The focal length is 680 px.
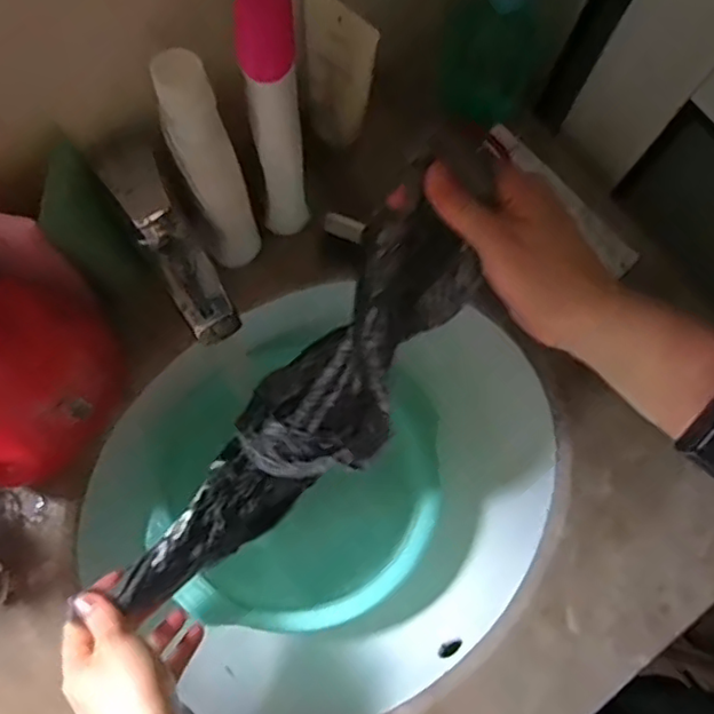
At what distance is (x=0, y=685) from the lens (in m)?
0.503

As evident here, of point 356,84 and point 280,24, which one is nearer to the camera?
point 280,24

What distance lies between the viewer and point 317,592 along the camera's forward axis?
639 millimetres

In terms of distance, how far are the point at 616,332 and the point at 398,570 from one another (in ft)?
1.073

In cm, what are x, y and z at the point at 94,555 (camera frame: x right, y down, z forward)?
(-24.8, 18.8, 64.1)

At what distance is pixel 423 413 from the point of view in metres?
0.644

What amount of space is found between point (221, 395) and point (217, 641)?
0.239 metres

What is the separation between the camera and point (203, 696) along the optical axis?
0.573 metres

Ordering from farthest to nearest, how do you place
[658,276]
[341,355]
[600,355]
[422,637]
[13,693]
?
[658,276] > [422,637] > [13,693] > [341,355] > [600,355]

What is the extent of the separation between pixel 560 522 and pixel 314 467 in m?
0.217

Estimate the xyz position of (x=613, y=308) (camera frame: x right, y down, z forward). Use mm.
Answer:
(132, -25, 349)

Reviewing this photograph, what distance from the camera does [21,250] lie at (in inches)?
18.41

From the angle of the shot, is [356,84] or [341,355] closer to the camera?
[341,355]

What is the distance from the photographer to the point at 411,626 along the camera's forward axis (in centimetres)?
60.4

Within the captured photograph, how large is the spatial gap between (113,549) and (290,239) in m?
0.342

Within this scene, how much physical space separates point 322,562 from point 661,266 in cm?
43.0

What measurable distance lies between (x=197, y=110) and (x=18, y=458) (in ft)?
0.894

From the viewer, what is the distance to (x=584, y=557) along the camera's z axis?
55.0 centimetres

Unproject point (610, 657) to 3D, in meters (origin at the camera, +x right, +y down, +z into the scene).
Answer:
(0.197, 0.234, 0.528)

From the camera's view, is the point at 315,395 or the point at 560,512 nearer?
the point at 315,395

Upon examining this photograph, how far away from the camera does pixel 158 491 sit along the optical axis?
0.687 meters

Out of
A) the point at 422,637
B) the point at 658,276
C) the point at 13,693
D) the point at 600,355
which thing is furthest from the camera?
the point at 658,276

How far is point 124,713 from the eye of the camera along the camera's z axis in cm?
38.8
